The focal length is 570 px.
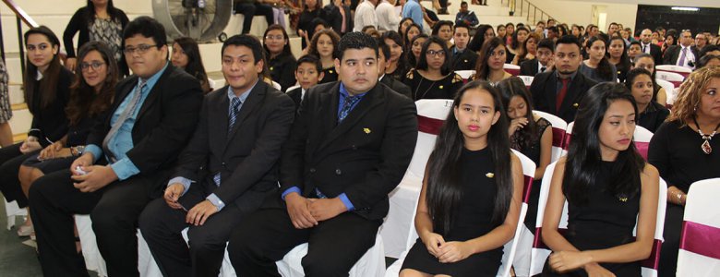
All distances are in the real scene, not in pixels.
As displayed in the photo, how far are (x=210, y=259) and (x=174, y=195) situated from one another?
39 centimetres

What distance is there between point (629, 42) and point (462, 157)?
32.3 ft

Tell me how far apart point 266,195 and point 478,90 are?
114 cm

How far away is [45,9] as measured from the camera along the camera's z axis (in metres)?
6.54

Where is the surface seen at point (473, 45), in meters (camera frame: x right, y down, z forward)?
(1.53, -1.25, 7.71)

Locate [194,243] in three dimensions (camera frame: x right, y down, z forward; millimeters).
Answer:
(-735, 465, 2529)

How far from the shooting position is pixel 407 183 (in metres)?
3.28

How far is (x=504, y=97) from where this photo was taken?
3170 millimetres

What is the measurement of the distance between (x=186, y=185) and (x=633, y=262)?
6.65 feet

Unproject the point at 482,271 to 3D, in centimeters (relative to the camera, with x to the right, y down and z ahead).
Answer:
(47, 51, 220)

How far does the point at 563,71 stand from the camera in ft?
13.8

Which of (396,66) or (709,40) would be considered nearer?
(396,66)

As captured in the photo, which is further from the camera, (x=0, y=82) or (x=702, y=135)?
(x=0, y=82)

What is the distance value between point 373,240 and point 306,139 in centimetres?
60

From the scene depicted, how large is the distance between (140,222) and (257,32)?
6.74 metres

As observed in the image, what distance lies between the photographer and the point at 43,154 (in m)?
3.38

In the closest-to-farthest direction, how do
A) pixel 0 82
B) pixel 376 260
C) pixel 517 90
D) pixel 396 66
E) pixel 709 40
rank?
pixel 376 260, pixel 517 90, pixel 0 82, pixel 396 66, pixel 709 40

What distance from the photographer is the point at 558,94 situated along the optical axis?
13.8 feet

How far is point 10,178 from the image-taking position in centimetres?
337

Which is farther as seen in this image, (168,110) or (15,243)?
(15,243)

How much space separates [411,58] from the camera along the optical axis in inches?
222

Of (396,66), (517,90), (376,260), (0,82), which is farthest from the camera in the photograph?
(396,66)

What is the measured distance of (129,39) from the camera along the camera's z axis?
2982 millimetres
